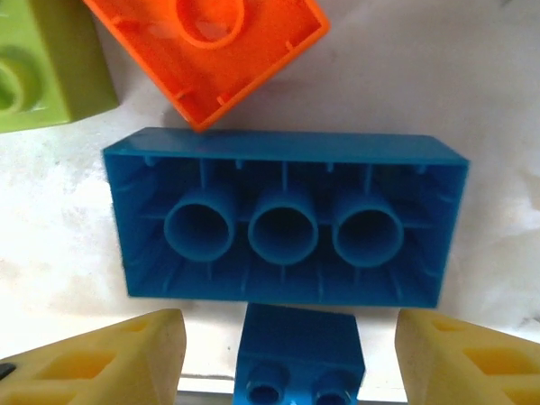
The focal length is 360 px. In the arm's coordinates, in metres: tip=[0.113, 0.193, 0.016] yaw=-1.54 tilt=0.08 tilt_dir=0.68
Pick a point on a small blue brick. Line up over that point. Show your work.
Small blue brick: pixel (299, 355)
Where the gripper would land: (291, 326)
Error right in the picture: about 0.002 m
Error up in the picture: about -0.001 m
Picture right, in the arm's axes = (cos(yaw), sin(yaw)) = (cos(-1.54), sin(-1.54)) = (0.031, -1.000)
Picture up, in the arm's axes = (-sin(yaw), cos(yaw)) = (1.000, 0.031)
Move = error right * picture right + error up * picture up = 0.002 * (0.031, -1.000) + (-0.001) * (1.000, 0.031) = (-0.001, -0.002) m
Target = tip + move = (0.113, 0.193) + (-0.001, -0.002) = (0.112, 0.191) m
Length of the move = sqrt((-0.001)^2 + (-0.002)^2) = 0.002 m
Lined up before moving (within 0.02 m)? 0.002 < 0.02, so yes
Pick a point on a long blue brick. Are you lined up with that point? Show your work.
Long blue brick: pixel (284, 216)
Where the gripper would land: (291, 326)
Error right in the picture: about -0.002 m
Error up in the picture: about 0.034 m
Picture right, in the arm's axes = (cos(yaw), sin(yaw)) = (cos(-1.54), sin(-1.54)) = (0.031, -1.000)
Picture up, in the arm's axes = (-sin(yaw), cos(yaw)) = (1.000, 0.031)
Move = error right * picture right + error up * picture up = -0.002 * (0.031, -1.000) + 0.034 * (1.000, 0.031) = (0.034, 0.003) m
Target = tip + move = (0.113, 0.193) + (0.034, 0.003) = (0.147, 0.196) m
Length of the move = sqrt(0.034^2 + 0.003^2) = 0.034 m
Lined up (within 0.02 m)? 0.034 >= 0.02, so no
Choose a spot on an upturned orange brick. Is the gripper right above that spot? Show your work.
Upturned orange brick: pixel (203, 35)
Where the gripper would land: (291, 326)
Error right in the picture: about -0.018 m
Error up in the picture: about 0.071 m
Picture right, in the arm's axes = (cos(yaw), sin(yaw)) = (cos(-1.54), sin(-1.54)) = (0.031, -1.000)
Picture up, in the arm's axes = (-sin(yaw), cos(yaw)) = (1.000, 0.031)
Move = error right * picture right + error up * picture up = -0.018 * (0.031, -1.000) + 0.071 * (1.000, 0.031) = (0.070, 0.020) m
Target = tip + move = (0.113, 0.193) + (0.070, 0.020) = (0.183, 0.213) m
Length of the move = sqrt(0.070^2 + 0.020^2) = 0.073 m
Lined up (within 0.02 m)? 0.073 >= 0.02, so no
